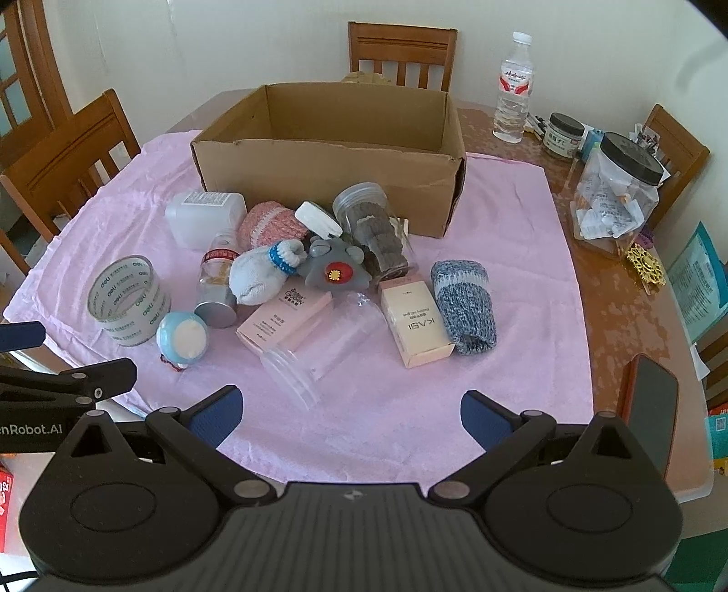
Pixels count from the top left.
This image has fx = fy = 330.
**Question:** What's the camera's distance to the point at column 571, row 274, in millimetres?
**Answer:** Roughly 331 mm

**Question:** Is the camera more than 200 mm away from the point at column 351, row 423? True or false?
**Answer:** True

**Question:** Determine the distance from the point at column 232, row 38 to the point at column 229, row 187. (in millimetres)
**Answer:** Roughly 1195 mm

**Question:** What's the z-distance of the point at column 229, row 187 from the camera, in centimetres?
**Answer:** Roughly 35.2 cm

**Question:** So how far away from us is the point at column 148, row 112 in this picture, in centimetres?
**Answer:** Roughly 126.8 cm

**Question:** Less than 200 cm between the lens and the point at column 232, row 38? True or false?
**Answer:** True

